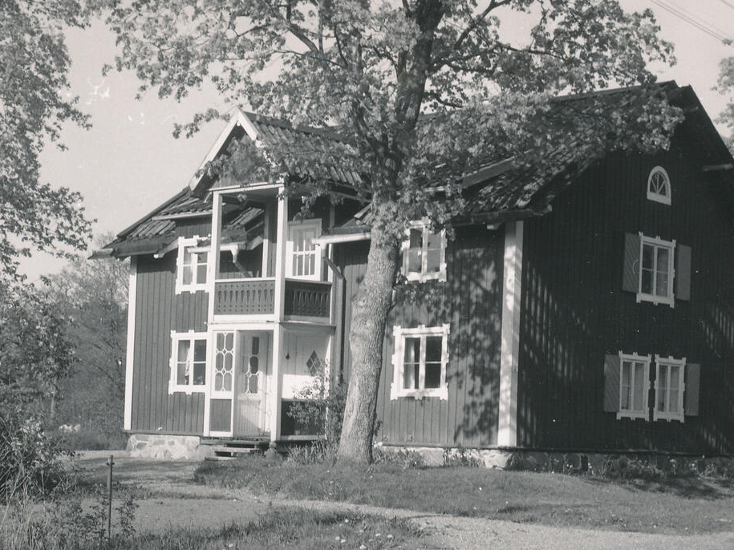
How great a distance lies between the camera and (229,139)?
2781 centimetres

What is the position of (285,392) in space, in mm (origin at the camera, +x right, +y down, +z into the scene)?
(-1968, 2827, 30777)

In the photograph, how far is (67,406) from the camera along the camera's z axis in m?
54.4

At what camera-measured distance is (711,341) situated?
104ft

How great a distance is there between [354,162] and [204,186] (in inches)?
304

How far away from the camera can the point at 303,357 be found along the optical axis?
1213 inches

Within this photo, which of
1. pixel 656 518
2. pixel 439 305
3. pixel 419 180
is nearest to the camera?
pixel 656 518

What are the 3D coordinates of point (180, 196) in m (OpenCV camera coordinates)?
(-5.00, -2.10, 34.50)

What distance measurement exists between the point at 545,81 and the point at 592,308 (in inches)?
279

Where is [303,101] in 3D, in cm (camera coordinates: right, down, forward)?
(-108, -295, 2180)

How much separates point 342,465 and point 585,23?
9.00 metres

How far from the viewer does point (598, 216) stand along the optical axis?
28532 mm

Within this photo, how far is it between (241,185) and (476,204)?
211 inches

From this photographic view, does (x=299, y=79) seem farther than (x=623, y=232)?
No

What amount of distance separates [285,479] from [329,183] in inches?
307

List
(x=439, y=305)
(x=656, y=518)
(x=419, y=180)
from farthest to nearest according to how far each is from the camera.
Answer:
(x=439, y=305)
(x=419, y=180)
(x=656, y=518)

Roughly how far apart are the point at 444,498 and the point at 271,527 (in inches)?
218

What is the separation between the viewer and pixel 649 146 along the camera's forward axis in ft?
78.0

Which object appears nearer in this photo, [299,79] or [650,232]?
[299,79]

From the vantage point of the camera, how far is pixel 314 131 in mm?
22776

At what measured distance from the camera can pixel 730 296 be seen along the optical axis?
32.4 meters

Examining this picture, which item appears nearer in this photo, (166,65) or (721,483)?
(166,65)

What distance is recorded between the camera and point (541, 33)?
23147mm
